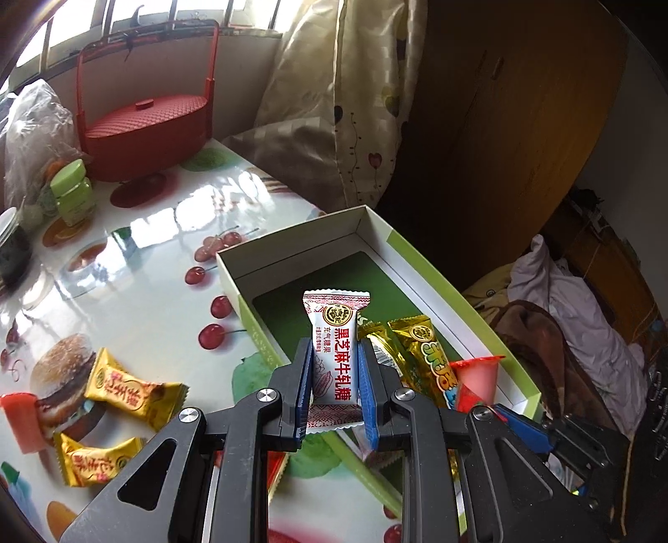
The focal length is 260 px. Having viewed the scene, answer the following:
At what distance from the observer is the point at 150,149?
0.792ft

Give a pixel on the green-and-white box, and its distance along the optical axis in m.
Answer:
(426,267), 0.212 m

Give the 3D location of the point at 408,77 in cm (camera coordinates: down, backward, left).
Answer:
(-46.0, -42.9, -17.5)

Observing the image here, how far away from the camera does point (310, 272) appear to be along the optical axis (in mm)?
217

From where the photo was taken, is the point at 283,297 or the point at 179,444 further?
the point at 283,297

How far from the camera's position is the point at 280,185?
297 millimetres

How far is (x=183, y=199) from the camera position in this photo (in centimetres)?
24.4

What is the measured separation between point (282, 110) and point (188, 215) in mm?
479

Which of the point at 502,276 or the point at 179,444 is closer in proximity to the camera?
the point at 179,444

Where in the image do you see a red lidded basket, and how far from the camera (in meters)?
[146,125], 0.214 meters

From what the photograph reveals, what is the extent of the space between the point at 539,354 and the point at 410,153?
0.740 m

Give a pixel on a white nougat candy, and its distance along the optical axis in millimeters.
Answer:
(336, 355), 112 millimeters

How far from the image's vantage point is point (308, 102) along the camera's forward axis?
539 mm

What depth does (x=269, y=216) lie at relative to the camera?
25.3cm

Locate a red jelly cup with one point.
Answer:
(21, 422)

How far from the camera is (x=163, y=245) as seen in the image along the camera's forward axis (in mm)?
199

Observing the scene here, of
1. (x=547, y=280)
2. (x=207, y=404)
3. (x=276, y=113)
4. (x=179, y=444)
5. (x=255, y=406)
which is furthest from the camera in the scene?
(x=547, y=280)

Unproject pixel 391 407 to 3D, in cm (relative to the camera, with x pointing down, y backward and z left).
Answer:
(4.2, -7.6, -2.0)

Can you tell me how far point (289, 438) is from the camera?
0.065 m

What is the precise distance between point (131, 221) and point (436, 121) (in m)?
0.823

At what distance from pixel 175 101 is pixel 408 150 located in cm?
71.9
